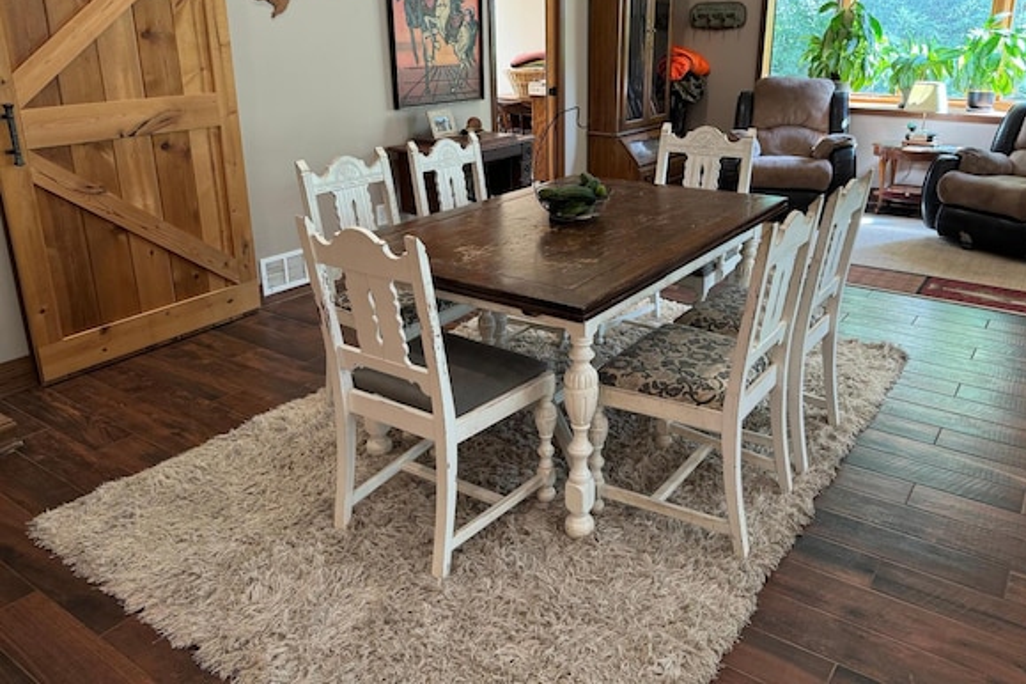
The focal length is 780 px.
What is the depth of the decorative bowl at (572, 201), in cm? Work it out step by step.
Endpoints: (540, 205), (607, 188)
Physical size ≈ 22.8 cm
Apparent size = sqrt((607 - 540)^2 + (205 - 188)^2) = 69 px
Depth = focal length * physical size / apparent size = 780 * 22.8 / 69 = 257.7 cm
